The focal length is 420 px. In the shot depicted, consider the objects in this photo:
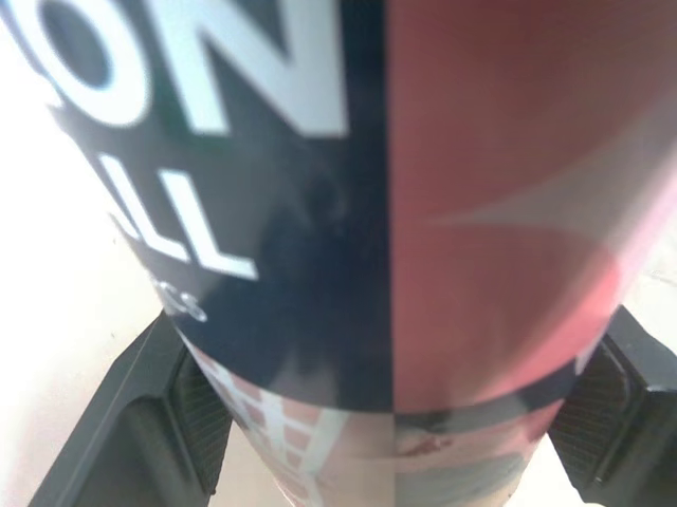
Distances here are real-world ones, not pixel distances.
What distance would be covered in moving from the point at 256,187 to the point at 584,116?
1.23 inches

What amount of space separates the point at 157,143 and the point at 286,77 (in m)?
0.02

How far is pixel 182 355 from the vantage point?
0.06 m

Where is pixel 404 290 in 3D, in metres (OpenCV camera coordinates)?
(0.007, 0.004, 0.045)

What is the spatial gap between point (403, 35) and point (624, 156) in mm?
26

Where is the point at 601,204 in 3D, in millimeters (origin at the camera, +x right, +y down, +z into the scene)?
(28, -5, 43)

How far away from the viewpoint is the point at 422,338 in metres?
0.05

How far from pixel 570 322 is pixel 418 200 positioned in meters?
0.03

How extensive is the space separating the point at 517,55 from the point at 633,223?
27mm

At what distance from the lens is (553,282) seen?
0.158ft

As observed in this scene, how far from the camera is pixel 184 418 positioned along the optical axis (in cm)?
6.1

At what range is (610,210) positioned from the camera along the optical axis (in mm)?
44

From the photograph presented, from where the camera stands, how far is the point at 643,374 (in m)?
0.06

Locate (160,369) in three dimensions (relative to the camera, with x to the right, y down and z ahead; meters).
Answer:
(-0.026, 0.017, 0.060)

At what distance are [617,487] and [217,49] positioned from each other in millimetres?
77

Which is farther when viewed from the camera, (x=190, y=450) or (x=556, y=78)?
(x=190, y=450)

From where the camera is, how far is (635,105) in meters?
0.04

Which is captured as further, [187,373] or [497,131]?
[187,373]

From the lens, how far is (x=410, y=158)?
3.7 cm

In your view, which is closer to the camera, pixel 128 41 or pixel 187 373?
pixel 128 41

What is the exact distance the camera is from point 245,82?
3.6cm
